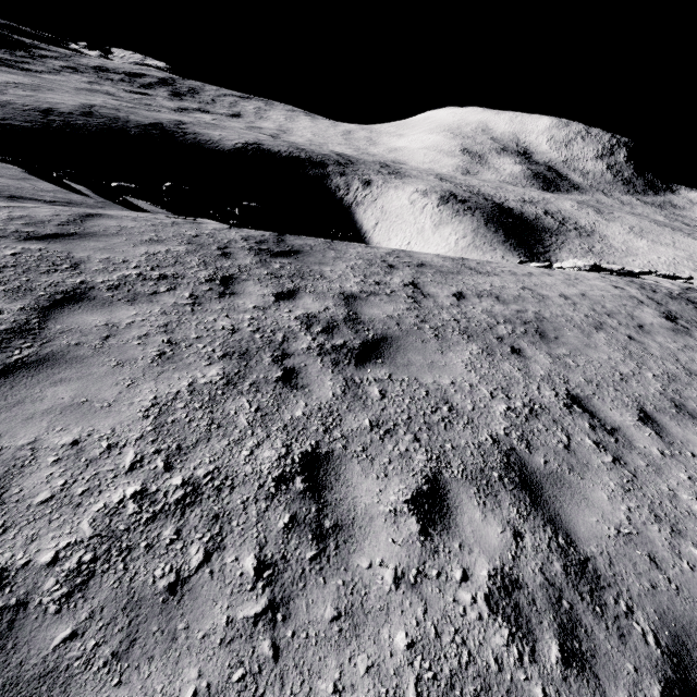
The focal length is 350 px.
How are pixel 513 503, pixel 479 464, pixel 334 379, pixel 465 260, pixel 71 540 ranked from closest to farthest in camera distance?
pixel 71 540 → pixel 513 503 → pixel 479 464 → pixel 334 379 → pixel 465 260

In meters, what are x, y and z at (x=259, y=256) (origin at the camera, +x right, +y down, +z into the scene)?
(-1.89, -1.95, 7.40)

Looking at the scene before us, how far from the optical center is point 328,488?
2.93 meters

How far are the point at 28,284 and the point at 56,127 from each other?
267 ft

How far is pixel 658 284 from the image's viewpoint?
54.2 ft

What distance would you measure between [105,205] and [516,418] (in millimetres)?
12447

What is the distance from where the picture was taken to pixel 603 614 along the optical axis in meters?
2.53

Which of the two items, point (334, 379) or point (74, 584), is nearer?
point (74, 584)

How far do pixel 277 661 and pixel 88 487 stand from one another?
1.75m

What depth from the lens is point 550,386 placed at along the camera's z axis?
526cm

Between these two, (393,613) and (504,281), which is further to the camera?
(504,281)

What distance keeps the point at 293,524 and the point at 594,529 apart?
107 inches

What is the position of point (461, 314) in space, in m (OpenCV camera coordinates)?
(2.26, -0.69, 7.00)

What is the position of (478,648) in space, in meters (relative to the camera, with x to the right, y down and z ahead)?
(0.82, 1.88, 2.18)

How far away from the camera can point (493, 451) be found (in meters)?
3.76

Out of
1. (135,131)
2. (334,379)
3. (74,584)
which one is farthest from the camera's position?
(135,131)

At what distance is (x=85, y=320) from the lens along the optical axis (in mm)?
4176

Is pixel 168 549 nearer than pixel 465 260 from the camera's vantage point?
Yes

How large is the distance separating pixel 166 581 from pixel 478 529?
233 centimetres

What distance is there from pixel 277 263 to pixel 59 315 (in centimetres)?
397

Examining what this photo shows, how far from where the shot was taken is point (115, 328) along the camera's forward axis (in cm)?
418

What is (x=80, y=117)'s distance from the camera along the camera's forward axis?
68.6 m

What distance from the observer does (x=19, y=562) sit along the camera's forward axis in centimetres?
205
